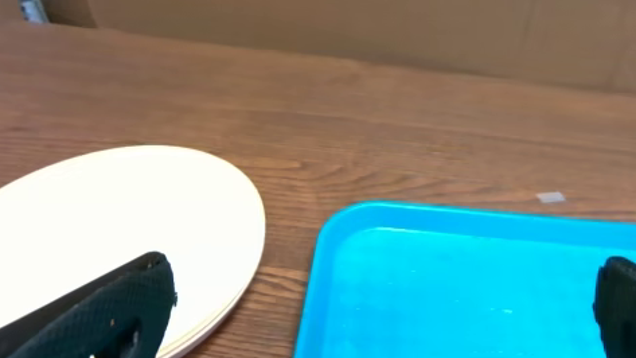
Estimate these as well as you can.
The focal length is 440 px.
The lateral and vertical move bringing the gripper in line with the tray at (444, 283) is 4.1 cm to the right and 15.9 cm down.
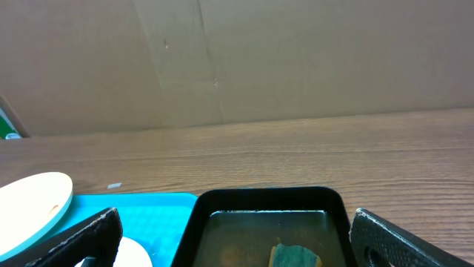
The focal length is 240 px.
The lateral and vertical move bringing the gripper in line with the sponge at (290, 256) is 6.1 cm to the right and 16.1 cm down.
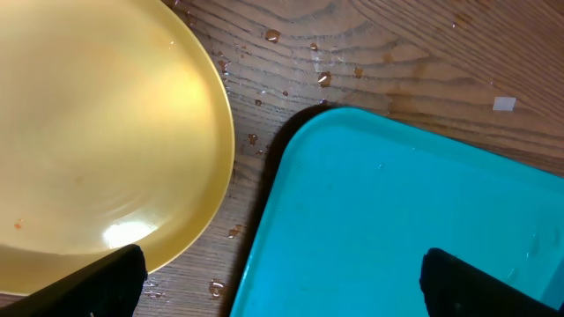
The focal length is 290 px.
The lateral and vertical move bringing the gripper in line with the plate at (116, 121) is 10.1 cm to the left and 1.6 cm up.
